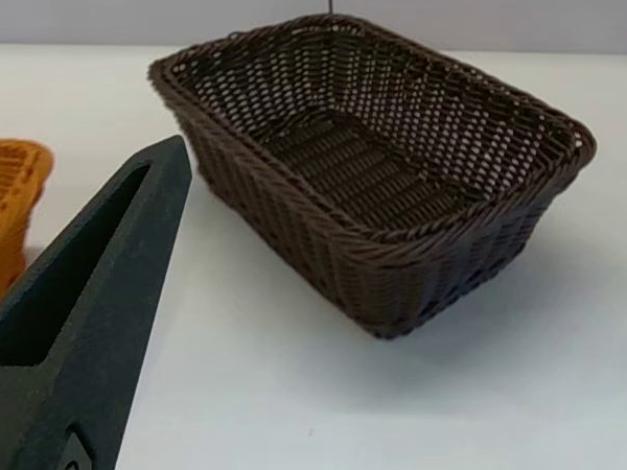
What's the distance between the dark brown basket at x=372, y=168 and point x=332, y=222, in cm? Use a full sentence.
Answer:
The estimated distance from point x=332, y=222 to the dark brown basket at x=372, y=168 is 18.9 cm.
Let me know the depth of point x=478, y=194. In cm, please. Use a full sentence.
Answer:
Point x=478, y=194 sits 49.6 cm from the camera.
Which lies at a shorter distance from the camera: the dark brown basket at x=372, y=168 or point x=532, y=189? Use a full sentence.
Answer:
Of the dark brown basket at x=372, y=168 and point x=532, y=189, nearest the camera position is point x=532, y=189.
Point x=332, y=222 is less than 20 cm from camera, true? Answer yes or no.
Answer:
no
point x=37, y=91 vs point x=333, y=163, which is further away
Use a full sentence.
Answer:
Between point x=37, y=91 and point x=333, y=163, the more distant from the lens is point x=37, y=91.
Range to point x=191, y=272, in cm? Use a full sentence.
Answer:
Along the camera's viewing axis, point x=191, y=272 is 47.3 cm out.
